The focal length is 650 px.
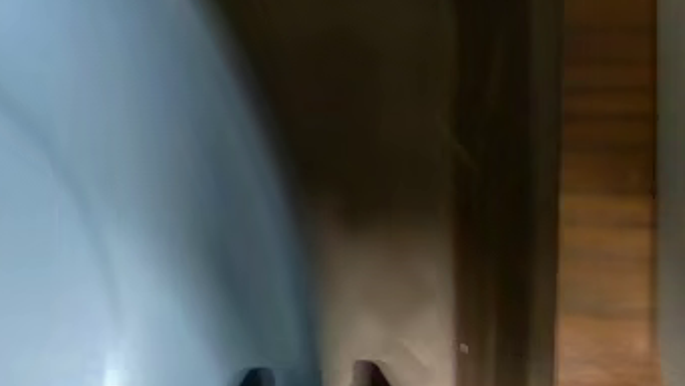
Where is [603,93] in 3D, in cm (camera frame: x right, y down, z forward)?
(4.9, -1.9, 12.5)

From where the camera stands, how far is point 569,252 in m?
0.13

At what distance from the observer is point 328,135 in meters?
0.12

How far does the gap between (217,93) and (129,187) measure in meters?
0.03

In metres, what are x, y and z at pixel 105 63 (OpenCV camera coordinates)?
(-0.045, -0.024, 0.120)

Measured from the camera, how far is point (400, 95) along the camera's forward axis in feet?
0.41

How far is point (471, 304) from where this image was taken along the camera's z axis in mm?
129

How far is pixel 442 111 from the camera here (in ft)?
0.41

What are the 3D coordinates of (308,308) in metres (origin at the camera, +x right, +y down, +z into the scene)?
(-0.007, 0.023, 0.130)

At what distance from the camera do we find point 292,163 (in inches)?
4.97

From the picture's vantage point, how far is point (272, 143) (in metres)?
0.13

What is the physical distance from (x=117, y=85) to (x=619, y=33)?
94mm

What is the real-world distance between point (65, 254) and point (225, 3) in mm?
58

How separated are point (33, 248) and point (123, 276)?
19 millimetres

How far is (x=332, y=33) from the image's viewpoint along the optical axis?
123 mm

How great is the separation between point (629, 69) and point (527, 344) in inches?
2.20

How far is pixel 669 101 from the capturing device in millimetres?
124

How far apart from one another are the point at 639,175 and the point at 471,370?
4.9 centimetres
